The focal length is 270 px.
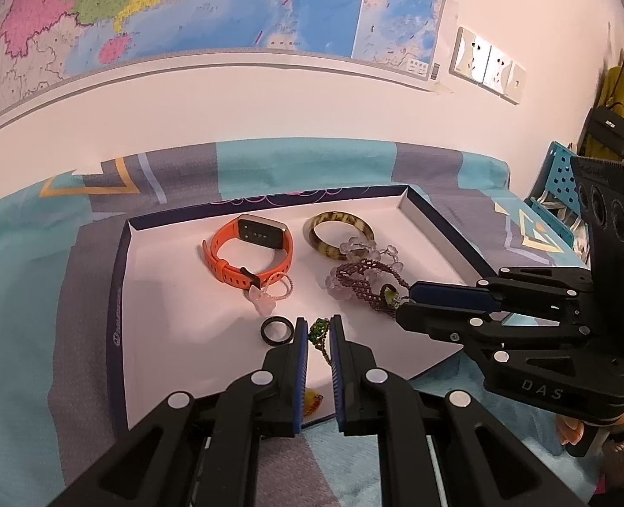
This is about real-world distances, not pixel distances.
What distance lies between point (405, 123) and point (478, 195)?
0.175 metres

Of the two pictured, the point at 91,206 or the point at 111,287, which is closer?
the point at 111,287

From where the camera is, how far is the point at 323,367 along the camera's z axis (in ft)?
0.526

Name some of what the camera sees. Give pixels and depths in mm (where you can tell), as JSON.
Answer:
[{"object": "white tray", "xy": [168, 315], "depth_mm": 167}, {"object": "thin gold chain", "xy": [320, 333]}]

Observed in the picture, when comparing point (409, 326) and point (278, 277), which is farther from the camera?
point (278, 277)

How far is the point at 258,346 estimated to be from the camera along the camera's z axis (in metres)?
0.164

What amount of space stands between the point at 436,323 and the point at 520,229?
0.346 m

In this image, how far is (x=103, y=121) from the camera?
0.208 m

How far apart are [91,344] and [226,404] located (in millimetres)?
150

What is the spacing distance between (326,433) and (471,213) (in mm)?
344

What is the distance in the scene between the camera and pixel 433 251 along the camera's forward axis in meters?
0.263

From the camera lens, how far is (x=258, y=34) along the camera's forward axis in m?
0.216

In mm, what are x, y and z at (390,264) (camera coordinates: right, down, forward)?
(63, 9, 212)

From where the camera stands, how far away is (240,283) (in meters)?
0.189

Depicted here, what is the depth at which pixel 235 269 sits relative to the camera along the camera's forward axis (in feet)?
0.607

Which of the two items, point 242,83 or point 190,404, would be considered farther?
point 242,83

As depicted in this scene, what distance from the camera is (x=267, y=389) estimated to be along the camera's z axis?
73 mm

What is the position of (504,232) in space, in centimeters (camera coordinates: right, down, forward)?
(27.6, -3.0, 31.7)
